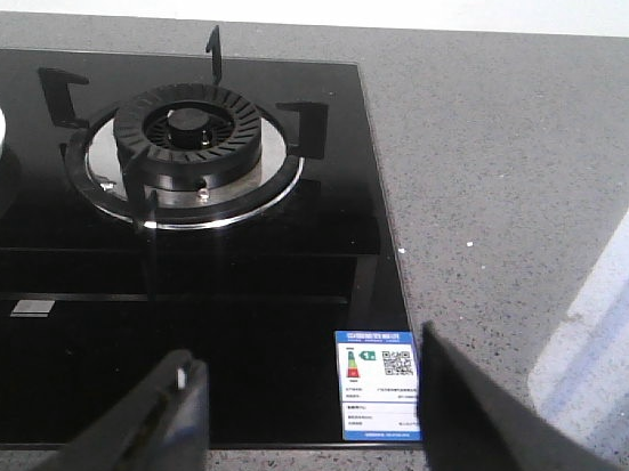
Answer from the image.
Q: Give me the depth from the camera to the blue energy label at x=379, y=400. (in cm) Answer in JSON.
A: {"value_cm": 29.8}
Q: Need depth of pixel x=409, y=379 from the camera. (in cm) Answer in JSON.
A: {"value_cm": 30.9}
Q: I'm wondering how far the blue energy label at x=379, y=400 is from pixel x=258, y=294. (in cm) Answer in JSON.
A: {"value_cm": 9.7}
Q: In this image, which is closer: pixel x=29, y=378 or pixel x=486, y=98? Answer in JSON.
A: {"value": "pixel x=29, y=378"}
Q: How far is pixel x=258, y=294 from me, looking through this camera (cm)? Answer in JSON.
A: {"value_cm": 34.4}
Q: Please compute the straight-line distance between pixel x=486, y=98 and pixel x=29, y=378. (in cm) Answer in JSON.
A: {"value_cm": 45.8}
